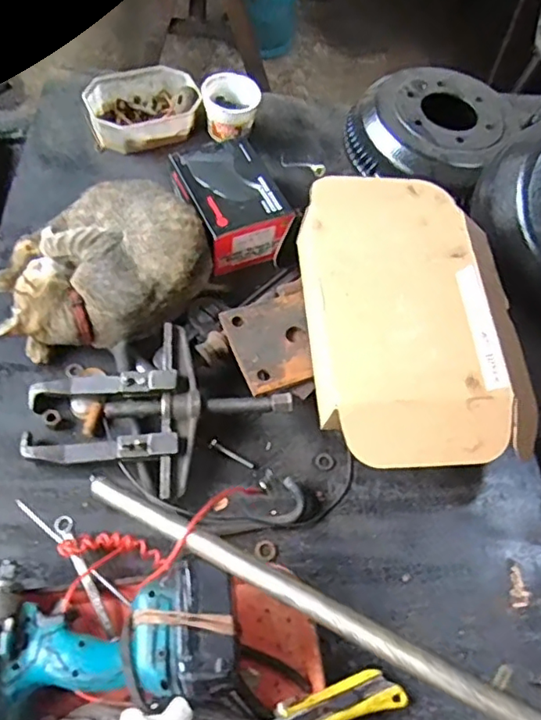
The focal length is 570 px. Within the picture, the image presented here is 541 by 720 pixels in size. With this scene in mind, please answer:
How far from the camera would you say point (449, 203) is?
729 millimetres

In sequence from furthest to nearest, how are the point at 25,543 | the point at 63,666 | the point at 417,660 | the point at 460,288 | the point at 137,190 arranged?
1. the point at 137,190
2. the point at 460,288
3. the point at 25,543
4. the point at 63,666
5. the point at 417,660

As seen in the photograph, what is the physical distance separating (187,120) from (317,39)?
1301 mm

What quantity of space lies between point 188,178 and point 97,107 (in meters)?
0.254

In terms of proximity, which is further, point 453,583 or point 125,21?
point 125,21

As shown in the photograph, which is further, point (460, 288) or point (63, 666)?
point (460, 288)

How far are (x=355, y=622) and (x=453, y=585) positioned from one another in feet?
0.742

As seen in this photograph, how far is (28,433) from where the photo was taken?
0.655m

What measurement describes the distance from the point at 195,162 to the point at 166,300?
22.8cm

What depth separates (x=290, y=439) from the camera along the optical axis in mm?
711

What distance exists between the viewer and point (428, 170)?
0.863m

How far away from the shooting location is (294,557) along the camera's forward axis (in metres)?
0.639

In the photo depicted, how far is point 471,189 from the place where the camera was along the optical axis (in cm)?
85.6

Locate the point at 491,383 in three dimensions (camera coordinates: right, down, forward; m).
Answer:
(0.243, 0.025, 0.631)

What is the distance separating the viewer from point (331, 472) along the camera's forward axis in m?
0.694

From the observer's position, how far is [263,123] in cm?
97.7

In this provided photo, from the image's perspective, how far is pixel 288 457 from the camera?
2.297 ft

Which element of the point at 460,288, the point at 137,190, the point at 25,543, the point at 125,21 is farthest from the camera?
the point at 125,21

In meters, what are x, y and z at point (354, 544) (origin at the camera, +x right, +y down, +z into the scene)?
(0.095, 0.210, 0.650)

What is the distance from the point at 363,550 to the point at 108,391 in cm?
34.9

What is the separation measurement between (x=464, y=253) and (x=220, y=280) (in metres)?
0.329

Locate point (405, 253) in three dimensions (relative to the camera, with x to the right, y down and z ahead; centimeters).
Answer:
(16.3, -12.9, 69.1)

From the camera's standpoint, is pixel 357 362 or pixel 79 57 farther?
pixel 79 57
